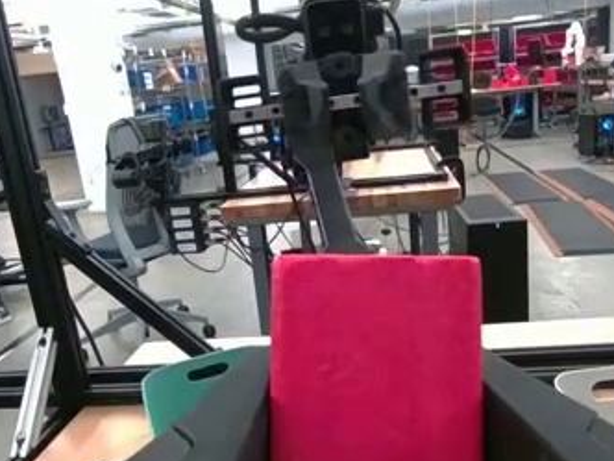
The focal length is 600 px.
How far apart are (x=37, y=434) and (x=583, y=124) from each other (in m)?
5.750

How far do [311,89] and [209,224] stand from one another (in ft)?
5.731

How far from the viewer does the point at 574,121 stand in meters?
5.679

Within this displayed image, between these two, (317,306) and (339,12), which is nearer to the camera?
(317,306)

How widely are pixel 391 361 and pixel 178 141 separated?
7.027 ft

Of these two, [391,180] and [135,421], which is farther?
[391,180]

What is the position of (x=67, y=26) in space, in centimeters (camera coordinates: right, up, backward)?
(-192.5, 163.2, -492.1)

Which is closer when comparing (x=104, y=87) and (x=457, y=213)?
(x=457, y=213)

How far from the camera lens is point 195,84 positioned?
17.091 feet

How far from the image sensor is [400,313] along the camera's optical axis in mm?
85

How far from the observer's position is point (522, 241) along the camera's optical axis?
2345mm

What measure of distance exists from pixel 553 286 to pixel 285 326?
3217mm

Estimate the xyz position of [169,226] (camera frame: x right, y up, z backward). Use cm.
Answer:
(-48.0, 1.1, -210.3)

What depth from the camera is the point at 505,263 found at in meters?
2.360

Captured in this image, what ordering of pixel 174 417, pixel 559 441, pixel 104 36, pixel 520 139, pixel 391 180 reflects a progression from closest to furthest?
1. pixel 559 441
2. pixel 174 417
3. pixel 391 180
4. pixel 104 36
5. pixel 520 139

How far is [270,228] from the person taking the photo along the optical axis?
8.354 ft

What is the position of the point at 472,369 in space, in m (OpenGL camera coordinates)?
(0.023, -0.020, -0.084)

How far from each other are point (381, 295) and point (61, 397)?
747mm

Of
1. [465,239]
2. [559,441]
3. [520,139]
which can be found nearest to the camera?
[559,441]

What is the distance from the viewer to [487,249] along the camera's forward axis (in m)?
2.354

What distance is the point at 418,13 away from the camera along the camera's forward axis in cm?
524.8

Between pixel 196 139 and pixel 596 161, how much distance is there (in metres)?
4.578

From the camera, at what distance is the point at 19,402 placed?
0.746 meters
